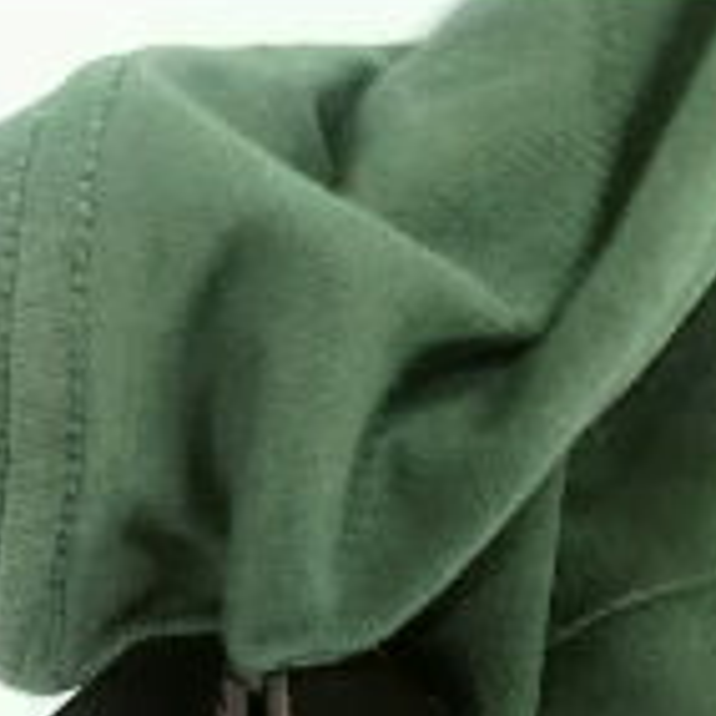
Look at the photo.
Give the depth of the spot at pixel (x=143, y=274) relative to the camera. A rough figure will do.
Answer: 11 cm
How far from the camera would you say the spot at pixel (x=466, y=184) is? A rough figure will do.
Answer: 12 cm
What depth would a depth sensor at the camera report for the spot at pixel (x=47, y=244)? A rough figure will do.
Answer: 11 cm
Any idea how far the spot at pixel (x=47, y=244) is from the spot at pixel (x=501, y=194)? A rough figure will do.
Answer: 4 cm
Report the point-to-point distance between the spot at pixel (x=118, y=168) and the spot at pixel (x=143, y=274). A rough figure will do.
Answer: 1 cm
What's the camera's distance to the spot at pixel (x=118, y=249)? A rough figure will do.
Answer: 11 cm
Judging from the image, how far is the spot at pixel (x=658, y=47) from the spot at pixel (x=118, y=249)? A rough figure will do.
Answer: 6 cm
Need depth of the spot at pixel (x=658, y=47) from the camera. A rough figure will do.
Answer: 12 cm
